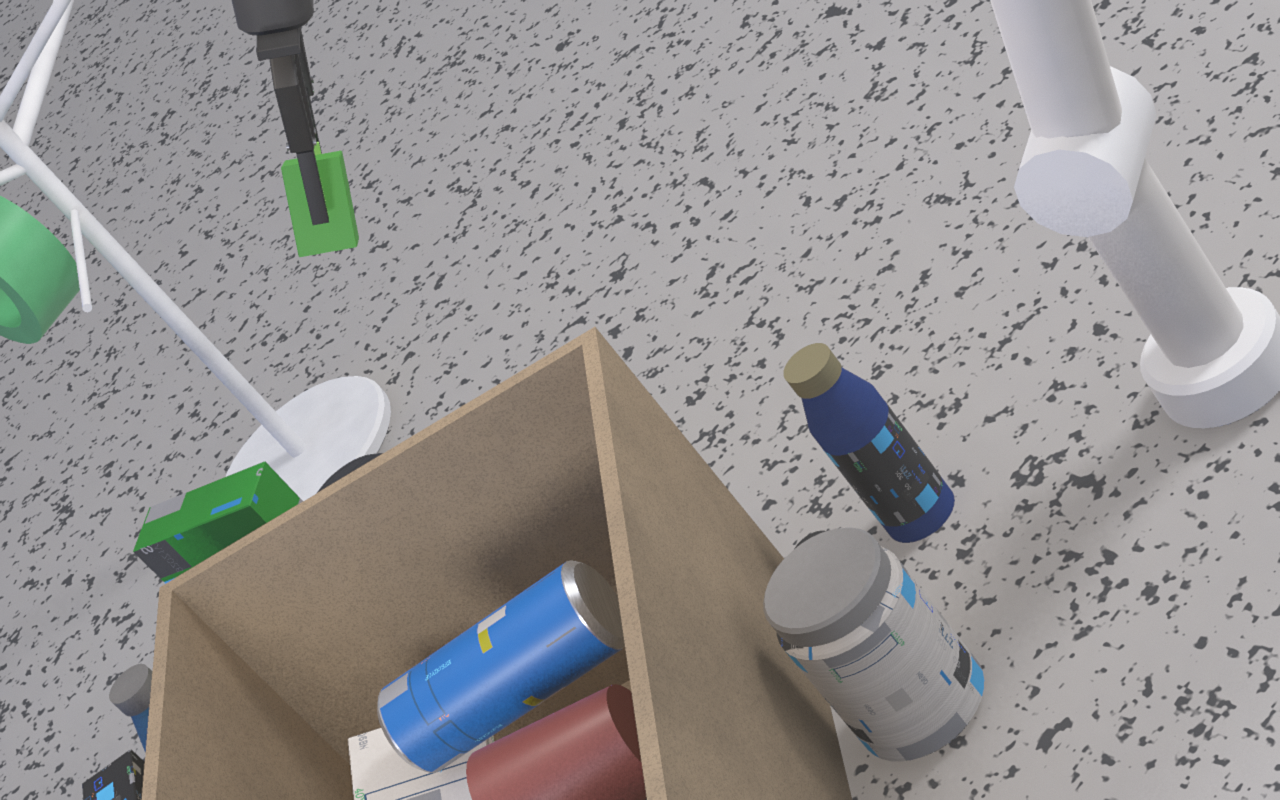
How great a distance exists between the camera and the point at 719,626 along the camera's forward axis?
1340 millimetres

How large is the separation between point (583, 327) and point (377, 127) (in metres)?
0.511

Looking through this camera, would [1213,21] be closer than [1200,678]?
No

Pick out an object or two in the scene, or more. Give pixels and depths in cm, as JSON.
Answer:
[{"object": "cup", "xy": [566, 755], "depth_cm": 126.1}, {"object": "bottle", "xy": [869, 446], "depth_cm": 146.6}]

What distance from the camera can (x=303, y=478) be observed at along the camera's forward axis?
76.06 inches

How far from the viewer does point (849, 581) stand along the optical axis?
1332mm

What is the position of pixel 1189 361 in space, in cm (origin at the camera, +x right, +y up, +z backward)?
(29.7, 2.1, -142.0)

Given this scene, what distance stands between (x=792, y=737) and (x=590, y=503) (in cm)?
20.7

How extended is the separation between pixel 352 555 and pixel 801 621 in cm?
29.4

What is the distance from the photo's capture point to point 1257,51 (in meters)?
1.651

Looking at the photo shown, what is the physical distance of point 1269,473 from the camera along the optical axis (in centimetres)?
138.4

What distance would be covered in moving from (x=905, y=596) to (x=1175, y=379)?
0.208m

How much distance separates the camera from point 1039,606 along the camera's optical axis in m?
1.414

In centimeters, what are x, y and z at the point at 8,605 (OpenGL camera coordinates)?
(-50.2, -16.3, -208.9)

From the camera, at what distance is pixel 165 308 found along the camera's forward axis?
187.6 cm

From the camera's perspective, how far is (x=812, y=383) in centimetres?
144.6

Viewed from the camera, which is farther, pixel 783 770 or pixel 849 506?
pixel 849 506
